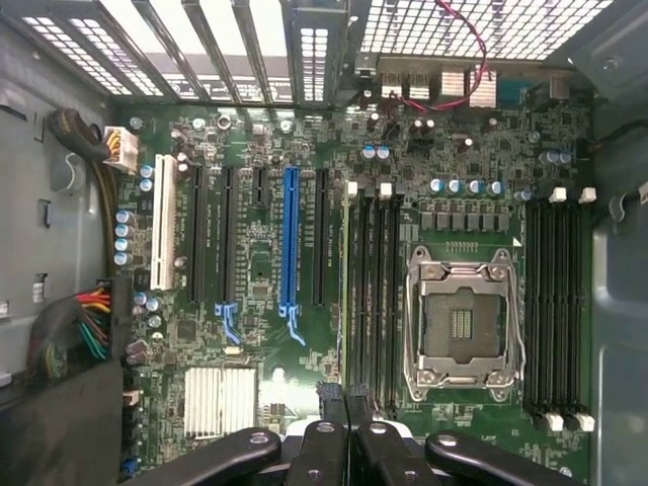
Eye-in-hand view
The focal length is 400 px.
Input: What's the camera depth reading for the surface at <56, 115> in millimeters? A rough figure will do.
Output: 205 mm
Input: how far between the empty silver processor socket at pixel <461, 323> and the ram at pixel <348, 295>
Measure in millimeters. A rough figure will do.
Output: 79 mm
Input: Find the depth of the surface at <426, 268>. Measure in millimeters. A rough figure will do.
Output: 267 mm
